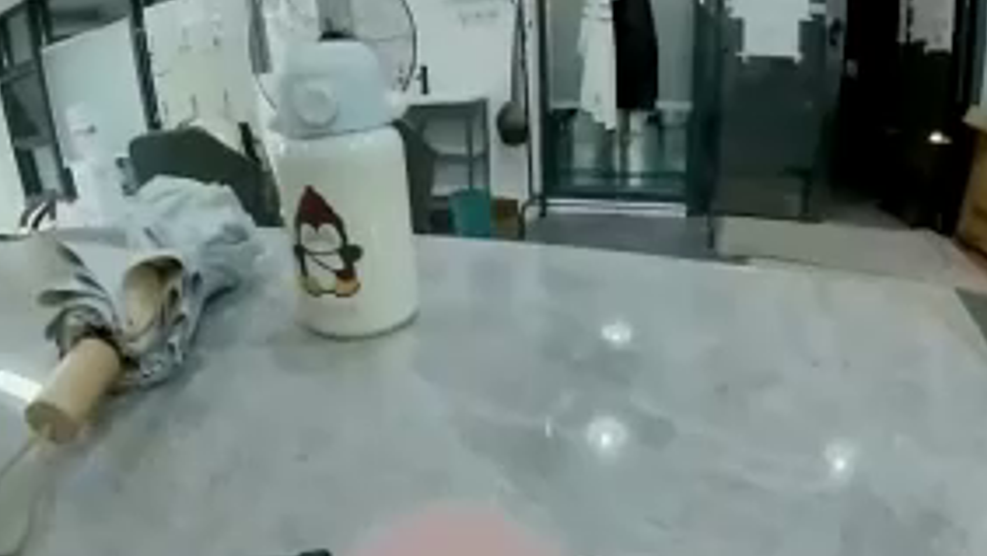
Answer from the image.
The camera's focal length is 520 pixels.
Could you tell me whether the bottle seen at (x=344, y=166) would fit into a gap 5 centimeters wide?
=> no
How far off is the bottle seen at (x=344, y=166) from whoever took this picture (cm)? No need to be exact.
=> about 30 centimeters
How long is the bottle seen at (x=344, y=166), measured along its longest visible side (cm)? No need to be exact.
=> about 18 centimeters
